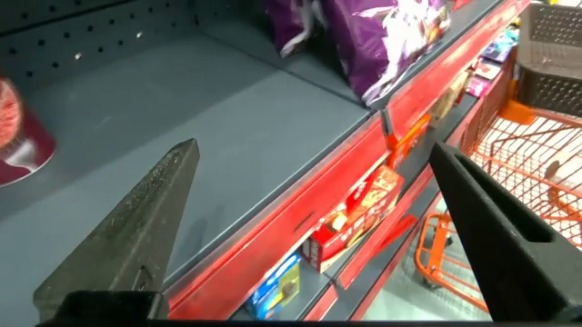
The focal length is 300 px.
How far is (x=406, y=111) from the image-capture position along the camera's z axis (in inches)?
9.75

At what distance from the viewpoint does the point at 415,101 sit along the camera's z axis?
255 millimetres

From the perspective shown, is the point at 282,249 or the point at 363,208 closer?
the point at 282,249

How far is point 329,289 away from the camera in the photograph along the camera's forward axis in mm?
431

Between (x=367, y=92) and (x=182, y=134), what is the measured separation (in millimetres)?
141

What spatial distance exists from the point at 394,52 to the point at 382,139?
6.5cm

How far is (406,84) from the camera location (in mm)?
238

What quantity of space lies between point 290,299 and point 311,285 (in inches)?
1.41

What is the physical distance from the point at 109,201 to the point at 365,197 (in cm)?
31.9

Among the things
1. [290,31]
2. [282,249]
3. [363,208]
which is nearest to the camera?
[282,249]

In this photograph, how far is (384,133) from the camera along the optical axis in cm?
23.5

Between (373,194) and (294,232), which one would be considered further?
(373,194)

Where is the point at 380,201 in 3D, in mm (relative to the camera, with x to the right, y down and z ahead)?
(130, 49, 429)

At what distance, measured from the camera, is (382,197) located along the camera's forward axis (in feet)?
1.395

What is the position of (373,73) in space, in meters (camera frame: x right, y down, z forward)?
(0.061, -0.070, 0.220)

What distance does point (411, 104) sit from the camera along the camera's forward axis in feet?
0.822

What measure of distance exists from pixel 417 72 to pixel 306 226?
167 millimetres

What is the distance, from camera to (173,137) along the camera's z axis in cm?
21.2

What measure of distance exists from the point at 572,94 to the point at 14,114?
0.526 metres

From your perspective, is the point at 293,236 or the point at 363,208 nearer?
the point at 293,236

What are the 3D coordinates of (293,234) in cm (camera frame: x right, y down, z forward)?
(0.2, 4.2, 18.4)

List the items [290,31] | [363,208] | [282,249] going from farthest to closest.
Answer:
[363,208], [290,31], [282,249]

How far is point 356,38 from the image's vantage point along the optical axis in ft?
0.719
